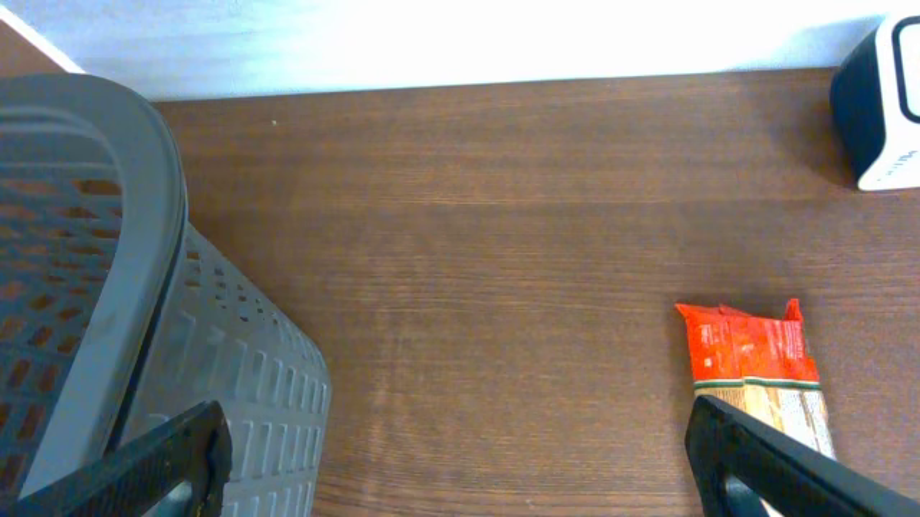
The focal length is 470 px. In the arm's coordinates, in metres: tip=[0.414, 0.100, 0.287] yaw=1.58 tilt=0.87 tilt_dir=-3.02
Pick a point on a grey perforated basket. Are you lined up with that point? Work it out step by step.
Grey perforated basket: pixel (145, 332)
Spot straight below the gripper: (508, 452)
Gap right in the image ≈ -0.100 m
Gap up in the image ≈ 0.028 m
Image right, in the arm's axes = (cos(yaw), sin(yaw)) = (cos(1.58), sin(1.58)) = (-0.009, 1.000)
Image up, in the arm's axes = (-sin(yaw), cos(yaw)) = (-1.000, -0.009)
Move = gap right × image right + gap up × image up = -0.100 × (-0.009, 1.000) + 0.028 × (-1.000, -0.009) = (-0.027, -0.100) m
Target = tip + move = (0.414, 0.100) + (-0.027, -0.100) = (0.387, 0.000) m
Length of the move = √((-0.027)² + (-0.100)²) = 0.104 m
Lined up (within 0.02 m)? 0.104 ≥ 0.02, so no
